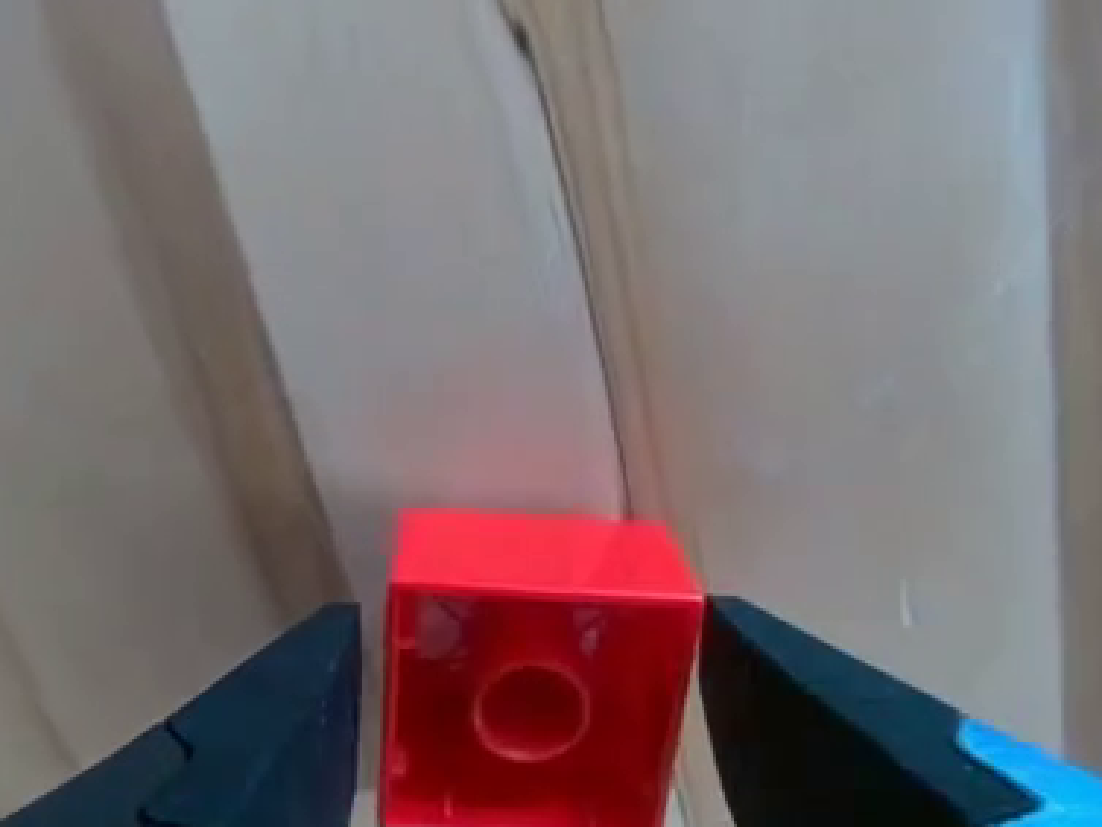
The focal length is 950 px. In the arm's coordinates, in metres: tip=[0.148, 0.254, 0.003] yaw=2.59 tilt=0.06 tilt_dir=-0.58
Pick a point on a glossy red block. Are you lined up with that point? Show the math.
Glossy red block: pixel (545, 606)
Going straight down, the gripper lands at: (542, 635)
Gap right in the image: about -0.001 m
Gap up in the image: about 0.009 m
Image right, in the arm's axes = (cos(yaw), sin(yaw)) = (cos(2.59), sin(2.59)) = (-0.852, 0.524)
Image up, in the arm's axes = (-sin(yaw), cos(yaw)) = (-0.524, -0.852)
Move = gap right * image right + gap up * image up = -0.001 * (-0.852, 0.524) + 0.009 * (-0.524, -0.852) = (-0.004, -0.008) m
Goal = tip + move = (0.148, 0.254) + (-0.004, -0.008) = (0.144, 0.246) m
Length of the move = sqrt((-0.004)^2 + (-0.008)^2) = 0.009 m
Lined up (within 0.02 m)? 0.009 < 0.02, so yes
